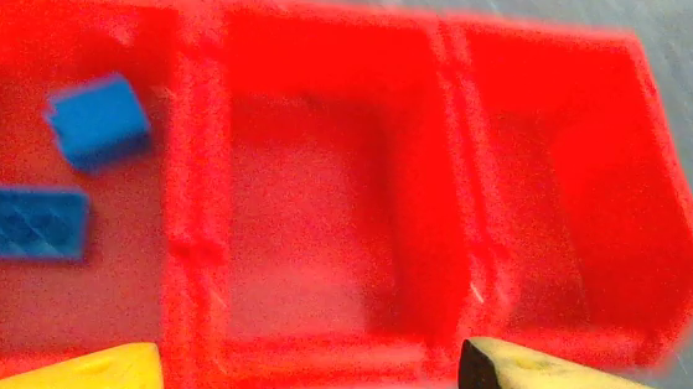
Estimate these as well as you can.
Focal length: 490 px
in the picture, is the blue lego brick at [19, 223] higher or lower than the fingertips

The blue lego brick at [19, 223] is higher in the picture.

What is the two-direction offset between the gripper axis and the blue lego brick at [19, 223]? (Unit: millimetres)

Go 136 millimetres to the left and 44 millimetres down.

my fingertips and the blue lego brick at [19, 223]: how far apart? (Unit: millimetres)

My estimate: 191 millimetres.

